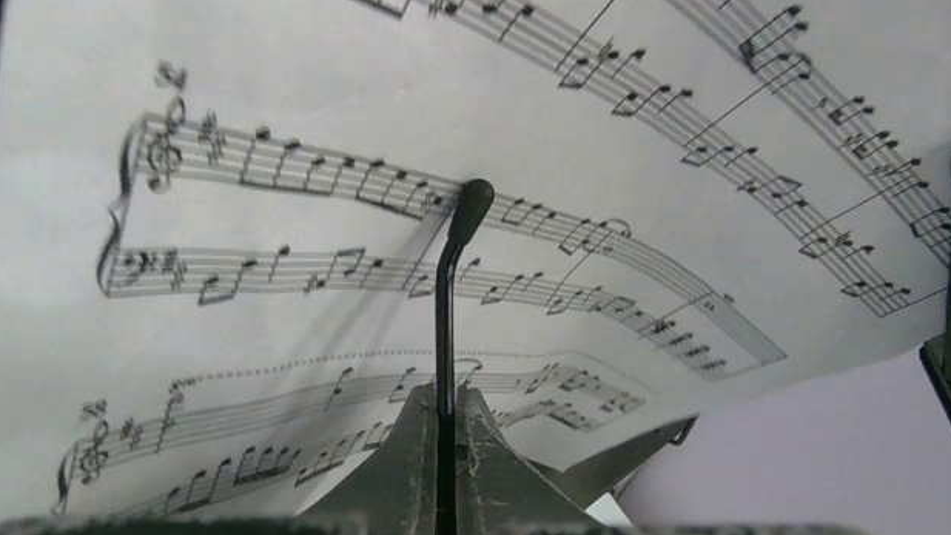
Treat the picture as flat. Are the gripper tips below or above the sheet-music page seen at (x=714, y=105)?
below
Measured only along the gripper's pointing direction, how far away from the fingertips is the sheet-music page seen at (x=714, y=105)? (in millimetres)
28 millimetres
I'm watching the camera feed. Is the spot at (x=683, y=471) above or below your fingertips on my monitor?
below
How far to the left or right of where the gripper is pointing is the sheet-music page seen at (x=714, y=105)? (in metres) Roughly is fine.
0.05 metres right
